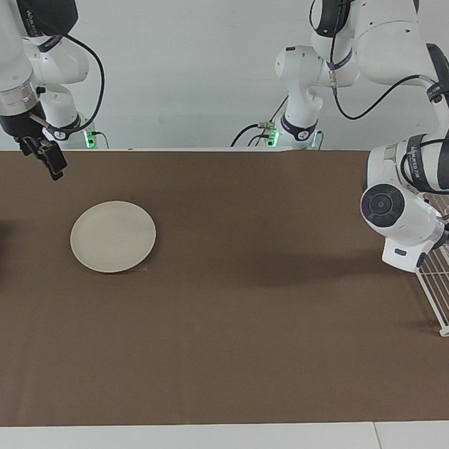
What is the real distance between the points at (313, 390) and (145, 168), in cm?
76.5
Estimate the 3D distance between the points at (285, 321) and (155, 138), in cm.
135.4
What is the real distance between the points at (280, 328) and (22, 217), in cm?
75.4
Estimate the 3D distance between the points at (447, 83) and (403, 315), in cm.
55.4
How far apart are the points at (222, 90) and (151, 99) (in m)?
0.339
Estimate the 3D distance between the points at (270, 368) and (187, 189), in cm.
55.2
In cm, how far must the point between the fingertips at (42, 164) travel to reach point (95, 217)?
33.3
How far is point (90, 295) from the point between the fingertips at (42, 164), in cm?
35.5
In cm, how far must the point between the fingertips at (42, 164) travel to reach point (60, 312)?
36.9
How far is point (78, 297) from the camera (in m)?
0.944
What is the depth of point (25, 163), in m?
1.207
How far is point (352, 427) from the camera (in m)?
0.785
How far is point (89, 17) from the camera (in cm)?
149.7
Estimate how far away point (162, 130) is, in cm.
197.0
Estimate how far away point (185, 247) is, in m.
1.036
